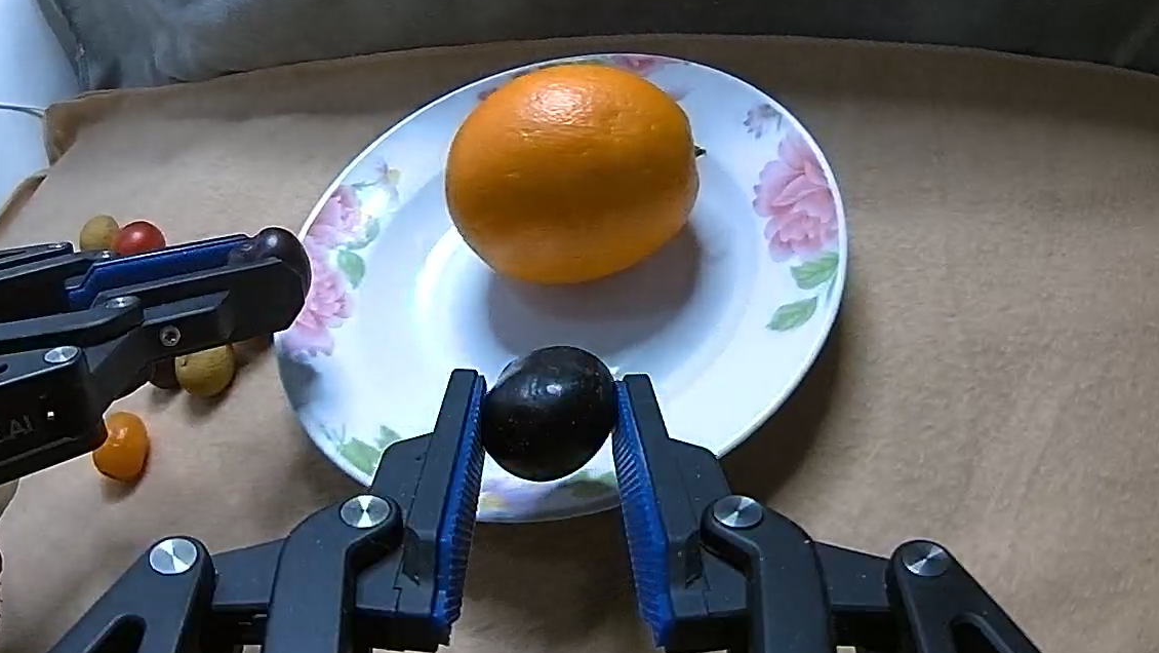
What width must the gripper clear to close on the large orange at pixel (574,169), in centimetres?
7.1 centimetres

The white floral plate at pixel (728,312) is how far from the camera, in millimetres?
172 millimetres

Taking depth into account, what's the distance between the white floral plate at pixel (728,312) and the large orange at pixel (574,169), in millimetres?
60 millimetres

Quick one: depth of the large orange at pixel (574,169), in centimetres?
16.1 centimetres

